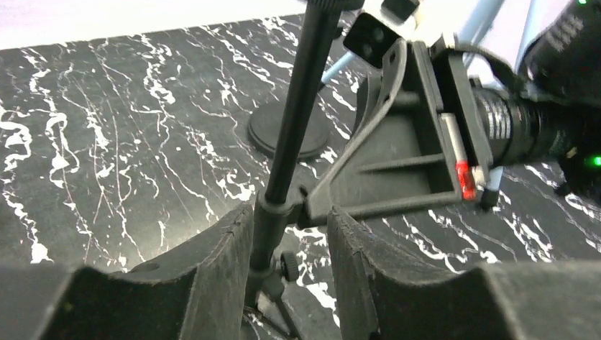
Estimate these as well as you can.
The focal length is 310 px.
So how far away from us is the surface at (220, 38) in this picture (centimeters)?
57.0

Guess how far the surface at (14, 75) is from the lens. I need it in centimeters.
39.8

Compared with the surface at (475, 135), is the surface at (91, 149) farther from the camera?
yes

